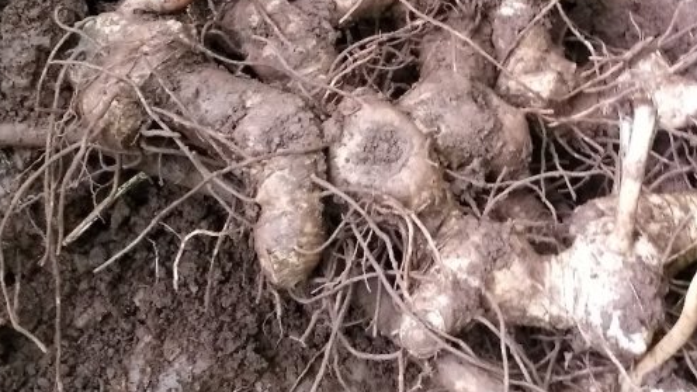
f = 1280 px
The camera sees the knobby tuber seen at (448,124) at a depth of 70 centimeters.
The estimated distance from the knobby tuber seen at (448,124) to the root tuber seen at (211,127) is 13 centimeters.
In camera coordinates, the root tuber seen at (211,127) has a depth of 70 centimeters.
